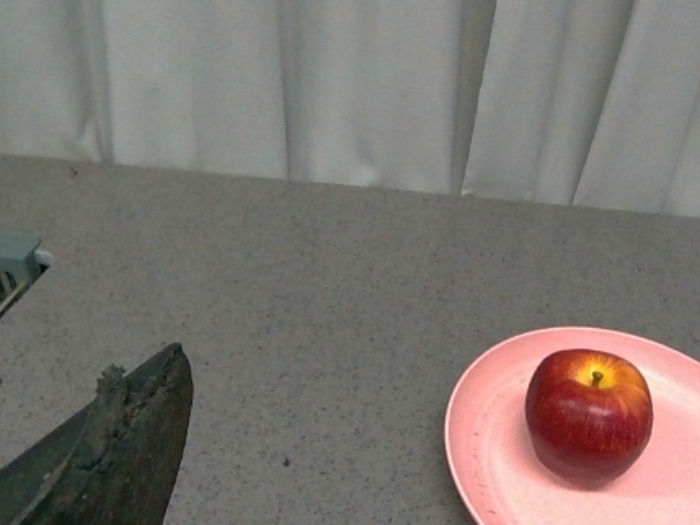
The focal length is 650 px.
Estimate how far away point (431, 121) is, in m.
0.704
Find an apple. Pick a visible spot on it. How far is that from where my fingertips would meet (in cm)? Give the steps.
Where the fingertips would meet: pixel (462, 368), depth ≈ 10.2 cm
Apple: pixel (588, 398), depth ≈ 38.4 cm
Ahead = object depth − fingertip depth = 38.4 − 10.2 = 28.2 cm
Right of the fingertips ≈ 10.3 cm
Down from the fingertips ≈ 7.0 cm
Straight-line distance = √(ahead² + right² + down²) = √(28.2² + 10.3² + 7.0²) = 30.8 cm
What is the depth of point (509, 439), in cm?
44.3
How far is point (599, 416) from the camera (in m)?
0.378
